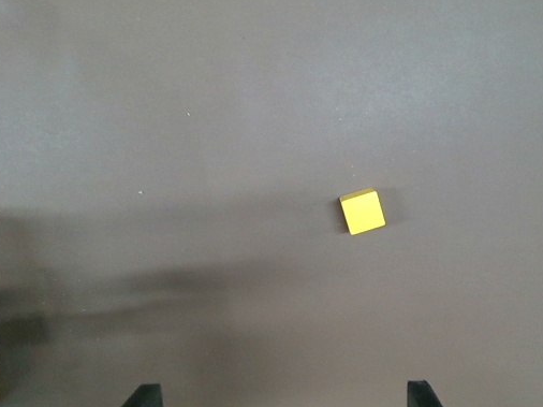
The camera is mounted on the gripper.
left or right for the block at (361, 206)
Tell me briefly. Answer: Looks like right.
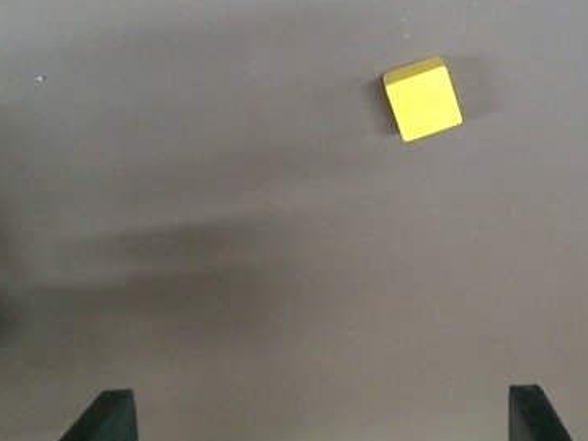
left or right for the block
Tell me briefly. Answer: Looks like right.
